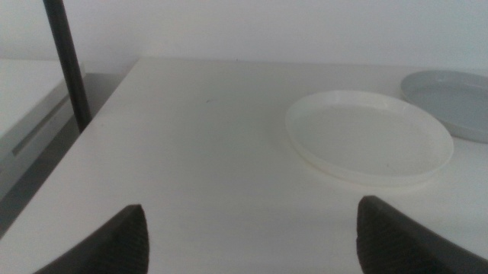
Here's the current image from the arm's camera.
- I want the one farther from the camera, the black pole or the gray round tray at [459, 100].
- The more distant is the gray round tray.
